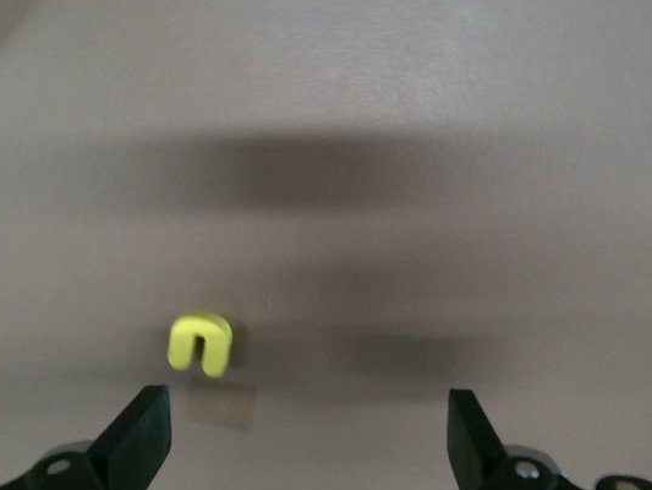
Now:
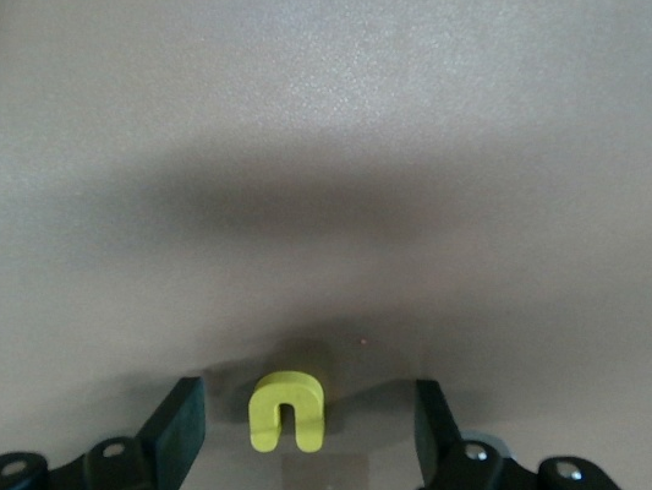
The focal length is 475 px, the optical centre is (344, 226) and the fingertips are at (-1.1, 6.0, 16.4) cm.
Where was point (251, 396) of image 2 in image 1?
[174, 324]
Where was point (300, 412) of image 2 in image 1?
[210, 345]
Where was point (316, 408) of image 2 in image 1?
[223, 345]
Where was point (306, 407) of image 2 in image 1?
[215, 342]
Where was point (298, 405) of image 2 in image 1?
[210, 340]
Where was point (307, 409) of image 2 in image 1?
[216, 344]
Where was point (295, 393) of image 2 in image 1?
[209, 330]
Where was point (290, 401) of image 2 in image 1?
[204, 335]
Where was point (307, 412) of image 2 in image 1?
[216, 346]
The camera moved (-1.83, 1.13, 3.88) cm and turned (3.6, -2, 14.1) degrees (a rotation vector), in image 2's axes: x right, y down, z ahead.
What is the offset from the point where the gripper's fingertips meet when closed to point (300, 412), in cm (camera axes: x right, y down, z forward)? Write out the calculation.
Same point in image 1: (210, 345)
Lens distortion: small
Without the rotation = (210, 345) rotated by (-3.6, 2, -14.1) degrees = (262, 404)
Shift in x = 262 - 300 = -38 px
Pixels from centre = 262 - 344 = -82 px
Depth = (focal length * move right - pixels from centre * move ahead) / shift = (475 * (-1.83) - (-82) * 3.88) / (-38) = (-869.25 - (-318.16)) / (-38) = -551.09 / (-38) = 14.5 cm
Right of the camera = (x - centre x) * depth / focal length = (300 - 344) * 14.5 / 475 = -1.3 cm
Down from the camera = (y - centre y) * depth / focal length = (412 - 226) * 14.5 / 475 = 5.7 cm
From the fingertips = (right, down, depth) - fingertips = (-1.3, 5.7, 14.5) - (-1.1, 6.0, 16.4) = (-0.2, -0.3, -1.9) cm
Would closing now pinch that exact spot? yes
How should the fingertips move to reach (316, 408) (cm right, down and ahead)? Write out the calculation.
Same point in image 1: (223, 345)
Lens distortion: small
Without the rotation = (223, 345) rotated by (-3.6, 2, -14.1) degrees = (275, 400)
Shift in x = 275 - 316 = -41 px
Pixels from centre = 275 - 344 = -69 px
Depth = (focal length * move right - pixels from centre * move ahead) / shift = (475 * (-1.83) - (-69) * 3.88) / (-41) = (-869.25 - (-267.72)) / (-41) = -601.53 / (-41) = 14.7 cm
Right of the camera = (x - centre x) * depth / focal length = (316 - 344) * 14.7 / 475 = -0.9 cm
Down from the camera = (y - centre y) * depth / focal length = (408 - 226) * 14.7 / 475 = 5.6 cm
From the fingertips = (right, down, depth) - fingertips = (-0.9, 5.6, 14.7) - (-1.1, 6.0, 16.4) = (0.2, -0.4, -1.7) cm
Would closing now pinch that exact spot? yes
